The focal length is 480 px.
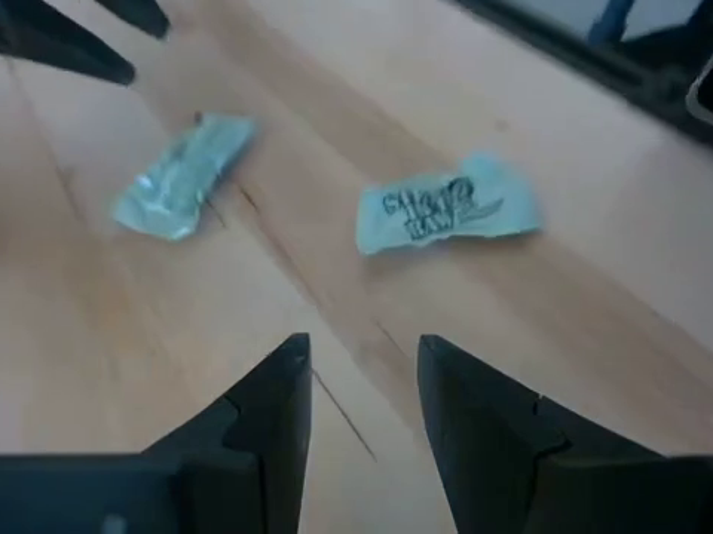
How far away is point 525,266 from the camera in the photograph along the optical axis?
149 mm

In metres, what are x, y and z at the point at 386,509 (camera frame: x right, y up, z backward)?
(0.007, -0.058, -0.115)

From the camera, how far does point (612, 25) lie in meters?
0.209

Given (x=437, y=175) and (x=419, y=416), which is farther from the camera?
(x=437, y=175)

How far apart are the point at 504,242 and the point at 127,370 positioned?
120 millimetres

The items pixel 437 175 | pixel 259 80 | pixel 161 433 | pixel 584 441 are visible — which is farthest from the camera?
pixel 259 80

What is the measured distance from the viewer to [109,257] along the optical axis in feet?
0.516

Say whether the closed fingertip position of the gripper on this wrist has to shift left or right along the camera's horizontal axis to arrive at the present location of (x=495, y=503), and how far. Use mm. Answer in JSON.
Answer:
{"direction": "right", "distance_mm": 18}

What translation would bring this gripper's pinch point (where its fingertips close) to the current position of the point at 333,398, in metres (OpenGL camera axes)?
(-0.009, -0.015, -0.020)

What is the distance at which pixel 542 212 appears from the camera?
15.9 cm

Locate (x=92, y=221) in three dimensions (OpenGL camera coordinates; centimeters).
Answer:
(-9.5, 1.6, -16.6)

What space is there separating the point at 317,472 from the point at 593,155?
0.138 meters

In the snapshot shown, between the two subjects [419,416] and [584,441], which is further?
[419,416]

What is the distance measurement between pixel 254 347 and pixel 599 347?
95 mm

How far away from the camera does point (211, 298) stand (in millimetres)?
147

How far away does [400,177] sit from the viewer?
0.557 ft

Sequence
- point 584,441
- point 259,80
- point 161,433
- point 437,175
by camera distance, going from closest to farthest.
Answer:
point 584,441
point 161,433
point 437,175
point 259,80

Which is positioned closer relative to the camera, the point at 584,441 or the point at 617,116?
the point at 584,441

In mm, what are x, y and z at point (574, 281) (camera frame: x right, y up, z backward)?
(63, -4, -146)

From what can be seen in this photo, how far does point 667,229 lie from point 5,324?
0.210 m

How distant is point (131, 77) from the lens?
159mm

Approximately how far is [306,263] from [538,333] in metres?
0.071

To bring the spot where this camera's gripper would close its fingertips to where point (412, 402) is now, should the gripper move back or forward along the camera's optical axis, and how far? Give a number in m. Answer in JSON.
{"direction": "forward", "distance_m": 0.018}

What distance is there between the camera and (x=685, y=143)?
17.2cm

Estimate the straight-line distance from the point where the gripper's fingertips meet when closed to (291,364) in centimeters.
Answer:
2.6

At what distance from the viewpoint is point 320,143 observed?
181mm
